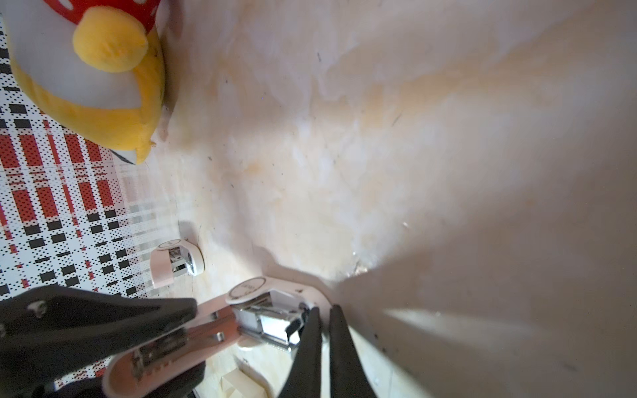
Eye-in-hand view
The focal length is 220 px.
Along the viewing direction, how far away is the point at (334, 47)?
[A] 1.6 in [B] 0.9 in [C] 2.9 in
[C] 2.9 in
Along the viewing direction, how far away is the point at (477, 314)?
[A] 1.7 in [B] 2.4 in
[B] 2.4 in
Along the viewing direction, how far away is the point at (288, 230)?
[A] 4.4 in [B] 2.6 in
[A] 4.4 in
